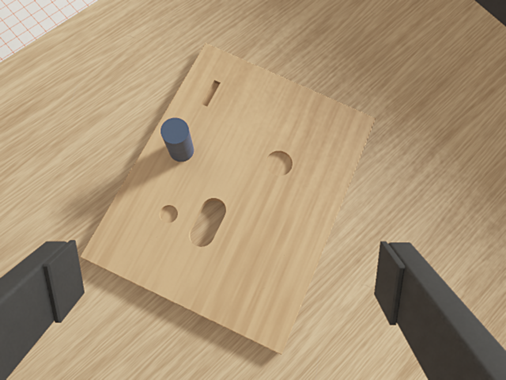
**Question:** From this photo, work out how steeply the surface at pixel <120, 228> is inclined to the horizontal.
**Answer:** 0°

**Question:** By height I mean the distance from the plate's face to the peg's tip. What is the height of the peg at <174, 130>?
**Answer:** 4 centimeters

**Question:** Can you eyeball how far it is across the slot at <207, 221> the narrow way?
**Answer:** 2 centimeters

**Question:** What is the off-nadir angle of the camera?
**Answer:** 15°

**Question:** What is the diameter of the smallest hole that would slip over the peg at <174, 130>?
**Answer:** 2 centimeters

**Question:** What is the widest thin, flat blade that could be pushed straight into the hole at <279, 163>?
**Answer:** 2 centimeters

